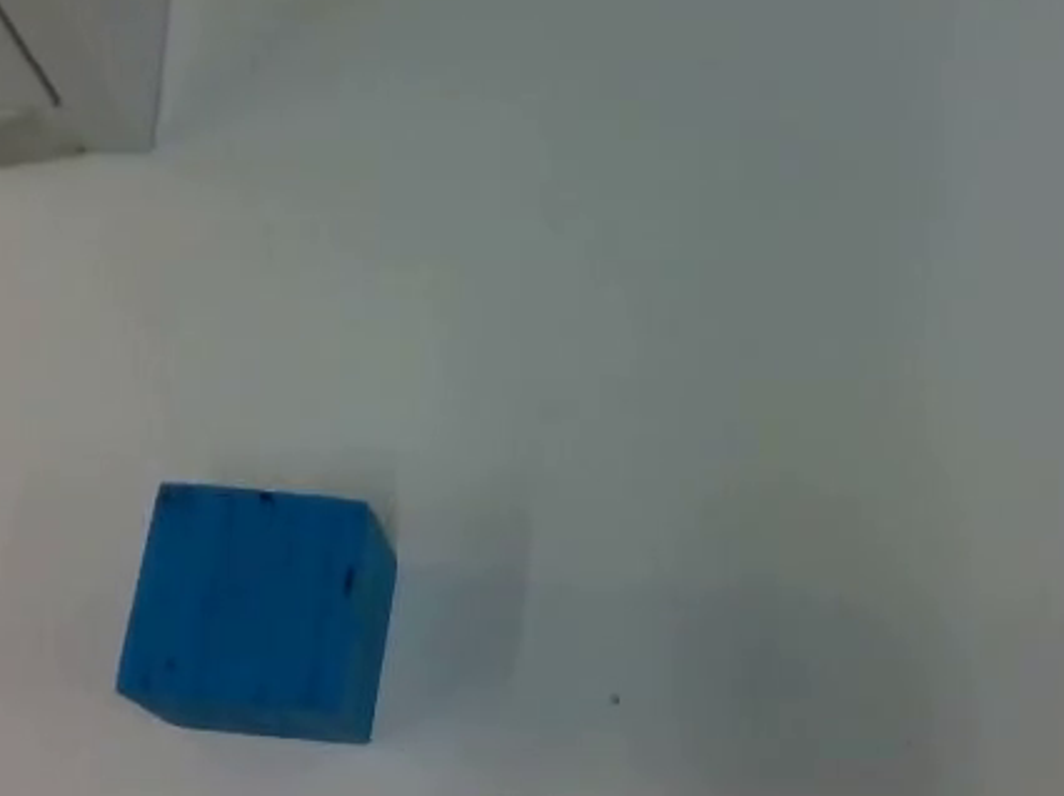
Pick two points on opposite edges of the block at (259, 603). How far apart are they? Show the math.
Real size: about 6.0 cm
Edges: (241, 733), (275, 493)
Apparent size = sqrt((275 - 241)^2 + (733 - 493)^2) = 242 px
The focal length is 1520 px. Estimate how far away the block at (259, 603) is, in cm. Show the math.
Distance from the camera = focal length * real size / apparent size = 1520 * 6.0 / 242 = 37.7 cm
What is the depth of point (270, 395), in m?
0.421
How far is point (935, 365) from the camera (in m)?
0.418
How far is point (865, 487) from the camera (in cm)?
40.6
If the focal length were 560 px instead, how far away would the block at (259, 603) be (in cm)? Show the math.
Distance from the camera = focal length * real size / apparent size = 560 * 6.0 / 242 = 13.9 cm
